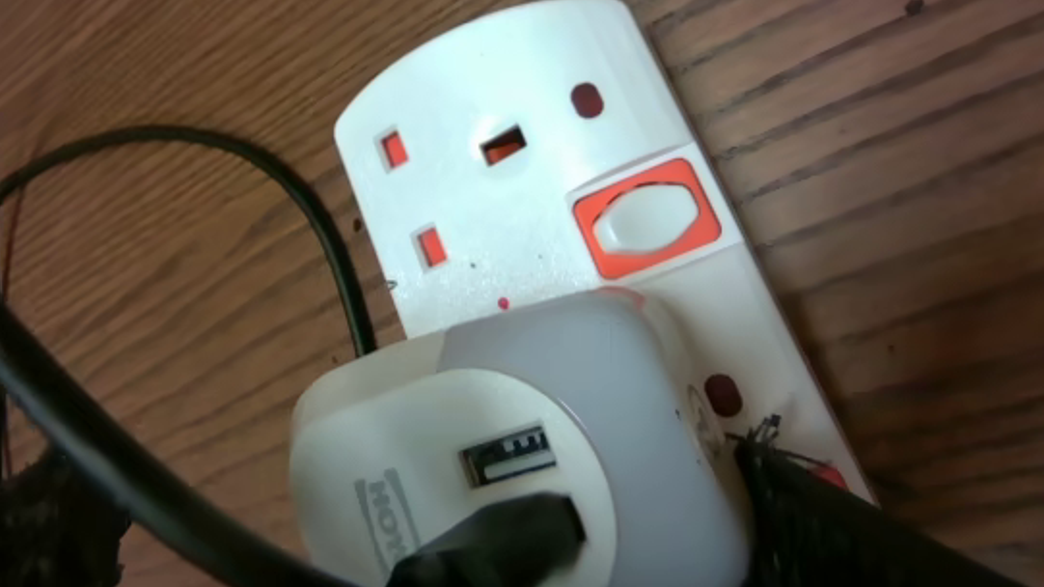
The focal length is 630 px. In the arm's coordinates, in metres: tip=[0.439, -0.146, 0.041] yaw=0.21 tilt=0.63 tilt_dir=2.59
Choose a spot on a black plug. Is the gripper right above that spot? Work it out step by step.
Black plug: pixel (493, 547)
Where the gripper would land: (429, 474)
Offset right in the image ~ 0.020 m
Offset up in the image ~ 0.004 m
Image right, in the arm's axes = (cos(yaw), sin(yaw)) = (cos(0.21), sin(0.21)) = (0.978, 0.208)
Image up, in the arm's axes = (-sin(yaw), cos(yaw)) = (-0.208, 0.978)
Move = offset right * image right + offset up * image up = 0.020 * (0.978, 0.208) + 0.004 * (-0.208, 0.978) = (0.019, 0.008) m
New position = tip + move = (0.439, -0.146) + (0.019, 0.008) = (0.458, -0.138) m
Distance to move = sqrt(0.019**2 + 0.008**2) = 0.021 m
Lined up (within 0.02 m)? 0.021 >= 0.02, so no
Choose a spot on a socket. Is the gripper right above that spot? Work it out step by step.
Socket: pixel (475, 112)
Where the gripper would land: (429, 474)
Offset right in the image ~ -0.005 m (measured parallel to the ground, though from here the point appears right of the landing spot)
Offset up in the image ~ 0.060 m
Image right, in the arm's axes = (cos(yaw), sin(yaw)) = (cos(0.21), sin(0.21)) = (0.978, 0.208)
Image up, in the arm's axes = (-sin(yaw), cos(yaw)) = (-0.208, 0.978)
Move = offset right * image right + offset up * image up = -0.005 * (0.978, 0.208) + 0.060 * (-0.208, 0.978) = (-0.017, 0.058) m
New position = tip + move = (0.439, -0.146) + (-0.017, 0.058) = (0.422, -0.088) m
Distance to move = sqrt((-0.017)**2 + 0.058**2) = 0.060 m
Lined up (within 0.02 m)? 0.060 >= 0.02, so no
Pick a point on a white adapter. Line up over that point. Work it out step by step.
White adapter: pixel (630, 391)
Where the gripper would land: (429, 474)
Offset right in the image ~ 0.030 m
Offset up in the image ~ 0.018 m
Image right, in the arm's axes = (cos(yaw), sin(yaw)) = (cos(0.21), sin(0.21)) = (0.978, 0.208)
Image up, in the arm's axes = (-sin(yaw), cos(yaw)) = (-0.208, 0.978)
Move = offset right * image right + offset up * image up = 0.030 * (0.978, 0.208) + 0.018 * (-0.208, 0.978) = (0.026, 0.024) m
New position = tip + move = (0.439, -0.146) + (0.026, 0.024) = (0.465, -0.122) m
Distance to move = sqrt(0.026**2 + 0.024**2) = 0.035 m
Lined up to begin with (within 0.02 m)? 0.035 >= 0.02, so no
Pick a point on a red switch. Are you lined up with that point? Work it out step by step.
Red switch: pixel (649, 223)
Where the gripper would land: (429, 474)
Offset right in the image ~ 0.027 m
Offset up in the image ~ 0.039 m
Image right, in the arm's axes = (cos(yaw), sin(yaw)) = (cos(0.21), sin(0.21)) = (0.978, 0.208)
Image up, in the arm's axes = (-sin(yaw), cos(yaw)) = (-0.208, 0.978)
Move = offset right * image right + offset up * image up = 0.027 * (0.978, 0.208) + 0.039 * (-0.208, 0.978) = (0.018, 0.044) m
New position = tip + move = (0.439, -0.146) + (0.018, 0.044) = (0.457, -0.102) m
Distance to move = sqrt(0.018**2 + 0.044**2) = 0.048 m
Lined up (within 0.02 m)? 0.048 >= 0.02, so no
